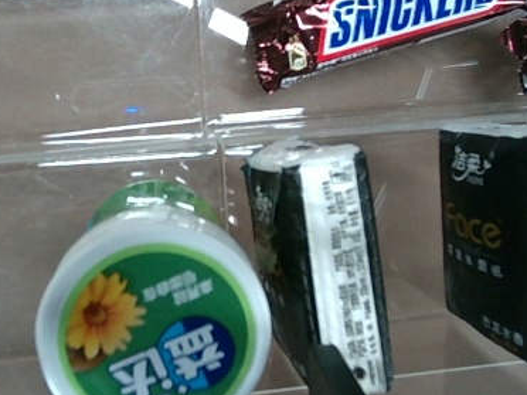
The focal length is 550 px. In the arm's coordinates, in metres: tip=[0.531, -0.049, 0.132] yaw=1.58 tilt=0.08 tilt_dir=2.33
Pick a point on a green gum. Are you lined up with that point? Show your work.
Green gum: at (155, 330)
Going straight down, the gripper lands at: (154, 351)
Offset right in the picture ≈ 0.000 m
Offset up in the picture ≈ 0.017 m
Picture right, in the arm's axes = (cos(yaw), sin(yaw)) = (cos(1.58), sin(1.58)) = (-0.009, 1.000)
Picture up, in the arm's axes = (-sin(yaw), cos(yaw)) = (-1.000, -0.009)
Move = offset right · picture right + offset up · picture up = 0.000 · (-0.009, 1.000) + 0.017 · (-1.000, -0.009) = (-0.017, 0.000) m
Goal = tip + move = (0.531, -0.049) + (-0.017, 0.000) = (0.514, -0.049) m
Distance to move = √((-0.017)² + 0.000²) = 0.017 m
Lined up (within 0.02 m)? 0.017 < 0.02, so yes
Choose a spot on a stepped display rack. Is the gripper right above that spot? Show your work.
Stepped display rack: at (13, 77)
Going straight down, the gripper lands at: (154, 351)
Offset right in the picture ≈ -0.072 m
Offset up in the picture ≈ 0.091 m
Picture right, in the arm's axes = (cos(yaw), sin(yaw)) = (cos(1.58), sin(1.58)) = (-0.009, 1.000)
Picture up, in the arm's axes = (-sin(yaw), cos(yaw)) = (-1.000, -0.009)
Move = offset right · picture right + offset up · picture up = -0.072 · (-0.009, 1.000) + 0.091 · (-1.000, -0.009) = (-0.090, -0.073) m
Goal = tip + move = (0.531, -0.049) + (-0.090, -0.073) = (0.441, -0.122) m
Distance to move = √((-0.090)² + (-0.073)²) = 0.116 m
Lined up (within 0.02 m)? 0.116 ≥ 0.02, so no
